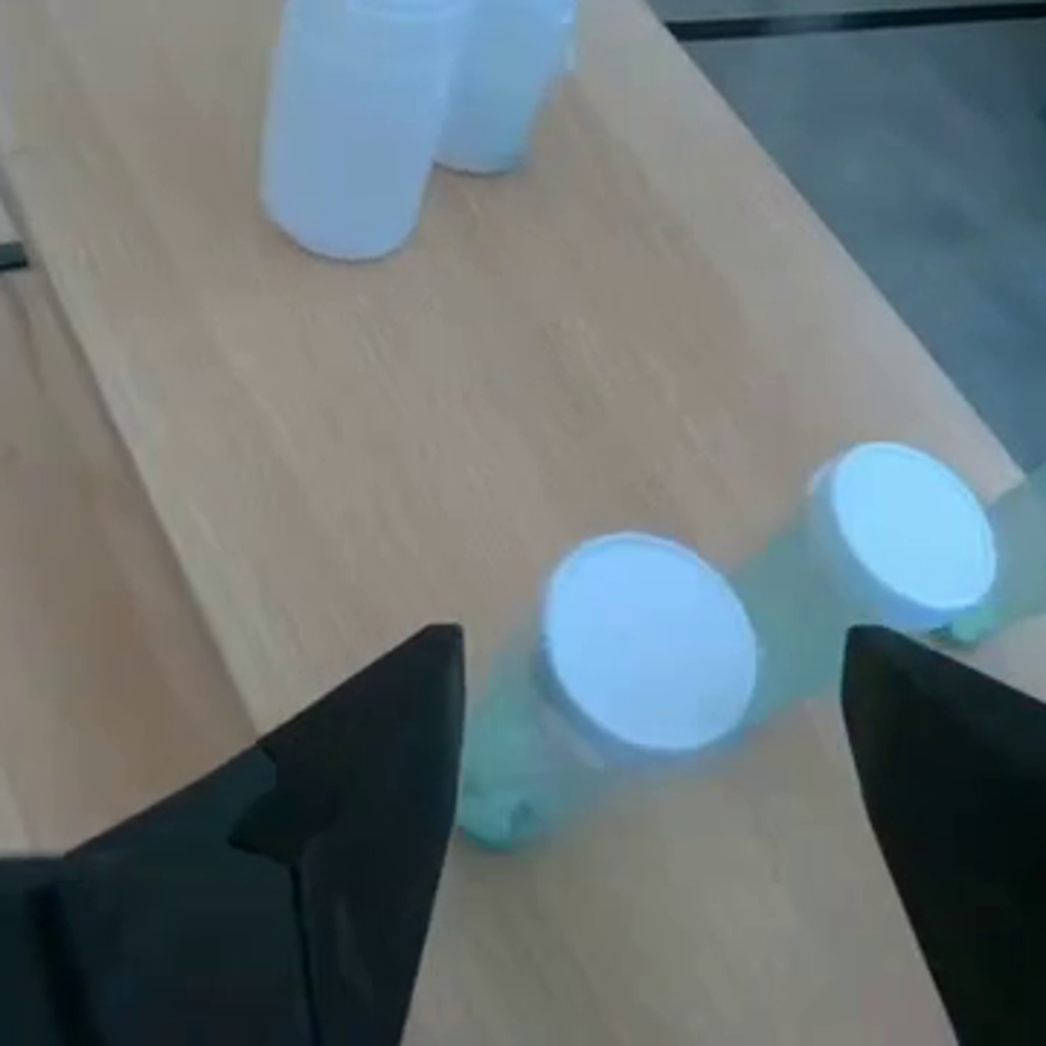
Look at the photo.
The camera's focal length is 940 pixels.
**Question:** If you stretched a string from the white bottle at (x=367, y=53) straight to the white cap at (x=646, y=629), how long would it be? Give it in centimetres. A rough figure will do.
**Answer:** 12 cm.

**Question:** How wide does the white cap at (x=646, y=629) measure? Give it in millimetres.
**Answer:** 25 mm.

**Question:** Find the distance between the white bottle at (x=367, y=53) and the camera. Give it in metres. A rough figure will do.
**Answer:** 0.16 m.

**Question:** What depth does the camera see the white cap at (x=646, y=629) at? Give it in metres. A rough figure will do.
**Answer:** 0.10 m.

